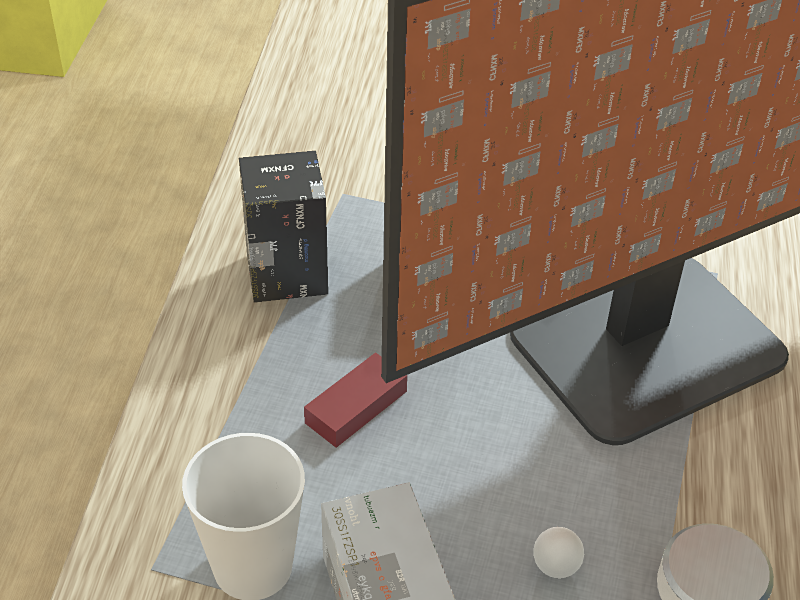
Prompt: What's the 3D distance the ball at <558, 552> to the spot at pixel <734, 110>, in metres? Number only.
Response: 0.375

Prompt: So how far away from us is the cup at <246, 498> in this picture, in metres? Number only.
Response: 1.004

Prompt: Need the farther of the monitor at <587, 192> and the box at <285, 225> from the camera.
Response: box

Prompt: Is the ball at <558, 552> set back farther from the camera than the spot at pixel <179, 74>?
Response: Nope

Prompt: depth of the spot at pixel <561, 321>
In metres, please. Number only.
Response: 1.198

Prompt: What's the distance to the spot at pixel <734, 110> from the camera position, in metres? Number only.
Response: 1.010

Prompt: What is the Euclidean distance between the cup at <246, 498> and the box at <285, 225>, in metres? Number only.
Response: 0.272

